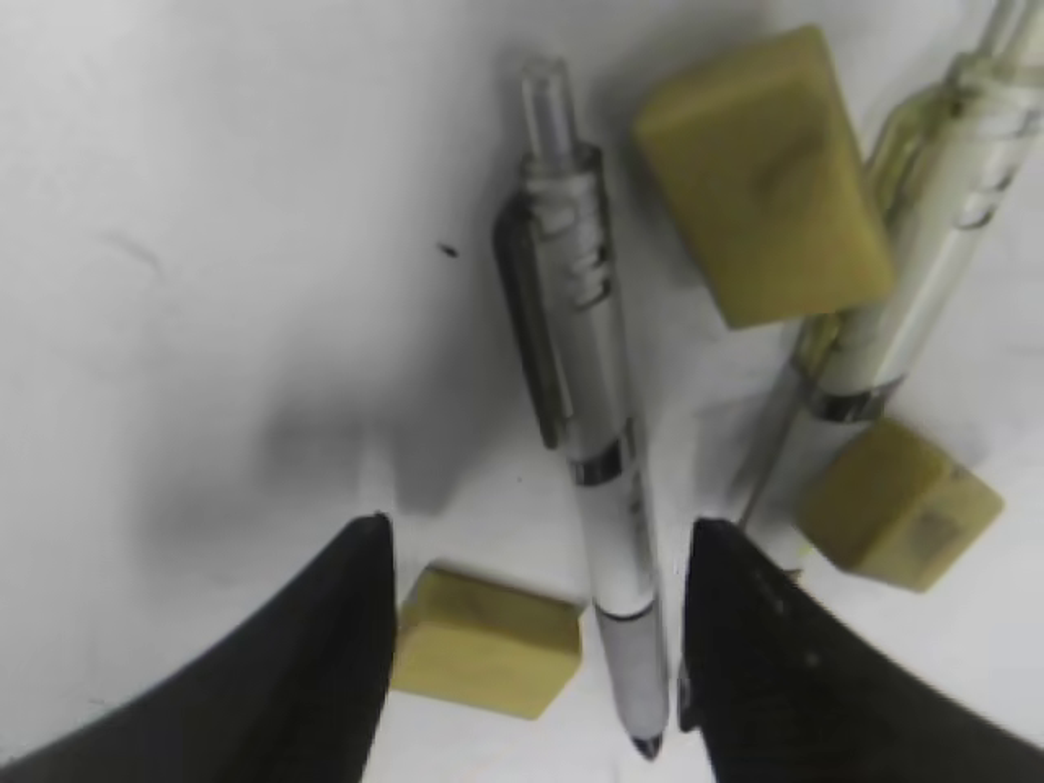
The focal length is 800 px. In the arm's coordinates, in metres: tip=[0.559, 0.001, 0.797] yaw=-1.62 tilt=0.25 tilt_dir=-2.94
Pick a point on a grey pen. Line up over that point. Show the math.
Grey pen: pixel (597, 441)
Spot straight below the gripper: (530, 484)
Error right in the picture ≈ 0.010 m
Error up in the picture ≈ 0.016 m
Picture right, in the arm's axes = (cos(yaw), sin(yaw)) = (cos(-1.62), sin(-1.62)) = (-0.049, -0.999)
Picture up, in the arm's axes = (-sin(yaw), cos(yaw)) = (0.999, -0.049)
Move = error right * picture right + error up * picture up = 0.010 * (-0.049, -0.999) + 0.016 * (0.999, -0.049) = (0.015, -0.011) m
Goal = tip + move = (0.559, 0.001) + (0.015, -0.011) = (0.574, -0.010) m
Distance to move = sqrt(0.015^2 + (-0.011)^2) = 0.019 m
Lined up before the move (within 0.02 m)? 0.019 < 0.02, so yes
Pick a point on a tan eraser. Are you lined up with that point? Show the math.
Tan eraser: pixel (485, 640)
Spot straight below the gripper: (530, 484)
Error right in the picture ≈ -0.009 m
Error up in the picture ≈ -0.029 m
Picture right, in the arm's axes = (cos(yaw), sin(yaw)) = (cos(-1.62), sin(-1.62)) = (-0.049, -0.999)
Picture up, in the arm's axes = (-sin(yaw), cos(yaw)) = (0.999, -0.049)
Move = error right * picture right + error up * picture up = -0.009 * (-0.049, -0.999) + (-0.029) * (0.999, -0.049) = (-0.029, 0.010) m
Goal = tip + move = (0.559, 0.001) + (-0.029, 0.010) = (0.530, 0.011) m
Distance to move = sqrt((-0.029)^2 + 0.010^2) = 0.031 m
Lined up (within 0.02 m)? 0.031 >= 0.02, so no
